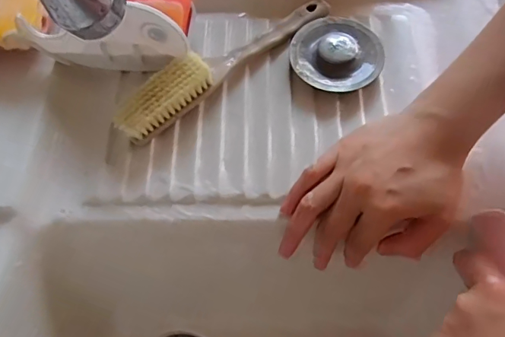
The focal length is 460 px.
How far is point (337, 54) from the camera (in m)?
0.404
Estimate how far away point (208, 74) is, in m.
0.399
